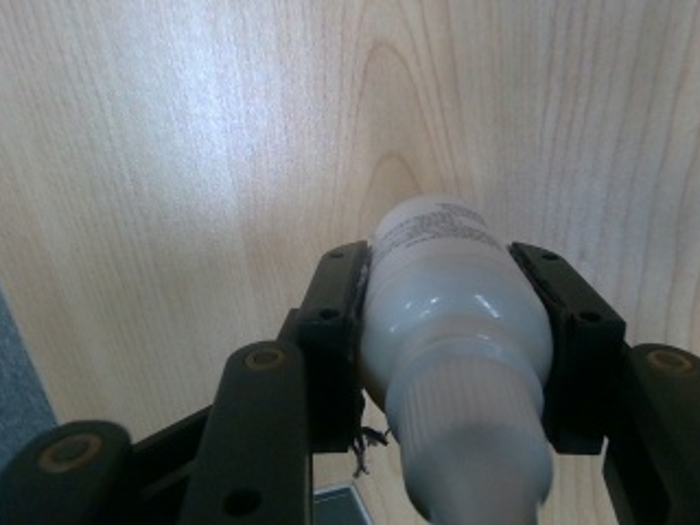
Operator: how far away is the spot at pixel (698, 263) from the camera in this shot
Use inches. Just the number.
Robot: 5.8
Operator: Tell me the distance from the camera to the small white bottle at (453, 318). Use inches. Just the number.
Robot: 2.8
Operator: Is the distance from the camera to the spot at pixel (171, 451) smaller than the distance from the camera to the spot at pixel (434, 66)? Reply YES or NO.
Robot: YES
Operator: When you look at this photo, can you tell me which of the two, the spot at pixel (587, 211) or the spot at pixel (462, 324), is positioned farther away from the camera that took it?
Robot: spot at pixel (587, 211)
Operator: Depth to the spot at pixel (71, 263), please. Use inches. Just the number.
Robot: 6.1
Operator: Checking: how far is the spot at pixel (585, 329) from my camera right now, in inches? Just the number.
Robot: 2.8
